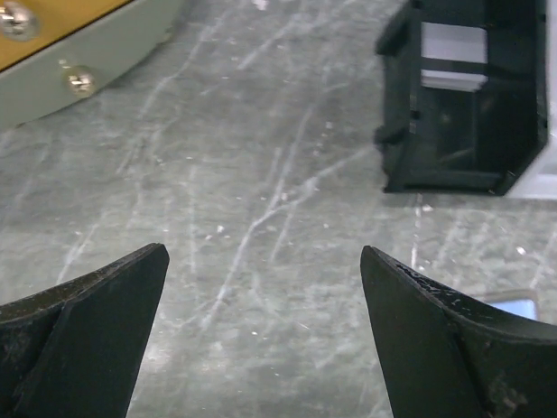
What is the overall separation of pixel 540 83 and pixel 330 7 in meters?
0.20

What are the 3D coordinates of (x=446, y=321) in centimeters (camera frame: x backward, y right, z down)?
(-8.3, 4.0, 2.7)

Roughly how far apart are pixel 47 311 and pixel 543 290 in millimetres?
439

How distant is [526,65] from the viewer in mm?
303

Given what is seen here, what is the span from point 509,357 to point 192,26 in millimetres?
360

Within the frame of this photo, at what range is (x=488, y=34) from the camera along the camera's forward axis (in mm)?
346

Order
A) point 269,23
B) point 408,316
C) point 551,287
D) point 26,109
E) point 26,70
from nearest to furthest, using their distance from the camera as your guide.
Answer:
point 408,316
point 26,70
point 26,109
point 269,23
point 551,287

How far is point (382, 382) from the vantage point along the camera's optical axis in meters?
0.34

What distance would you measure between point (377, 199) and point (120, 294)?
28.2cm

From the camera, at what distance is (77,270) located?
31.3cm

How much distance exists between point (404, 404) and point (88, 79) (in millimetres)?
284

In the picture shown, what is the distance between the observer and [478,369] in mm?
71

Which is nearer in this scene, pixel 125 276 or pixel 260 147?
pixel 125 276

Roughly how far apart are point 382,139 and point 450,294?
25.5 cm

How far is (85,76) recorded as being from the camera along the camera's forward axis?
0.852ft

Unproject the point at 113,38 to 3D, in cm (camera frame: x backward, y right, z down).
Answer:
(-25.3, -12.0, -12.4)

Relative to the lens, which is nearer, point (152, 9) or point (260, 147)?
point (152, 9)

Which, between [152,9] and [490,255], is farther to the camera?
[490,255]

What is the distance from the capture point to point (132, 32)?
26.1 centimetres

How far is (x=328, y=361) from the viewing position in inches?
13.22

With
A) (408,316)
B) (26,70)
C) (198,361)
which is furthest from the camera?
(198,361)

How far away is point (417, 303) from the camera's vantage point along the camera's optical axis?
0.330 feet

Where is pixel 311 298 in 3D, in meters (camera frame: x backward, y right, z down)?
(-0.337, 0.032, 0.085)
